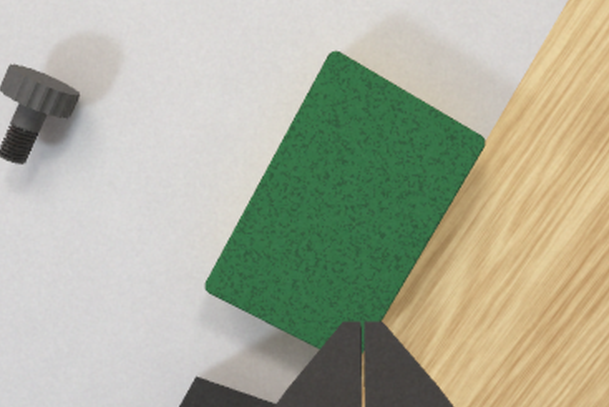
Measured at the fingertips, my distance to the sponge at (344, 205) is 6 cm.
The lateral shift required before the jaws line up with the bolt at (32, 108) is 12 cm to the left.
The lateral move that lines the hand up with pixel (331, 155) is 1 cm to the left.
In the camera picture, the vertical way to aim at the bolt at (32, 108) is up.
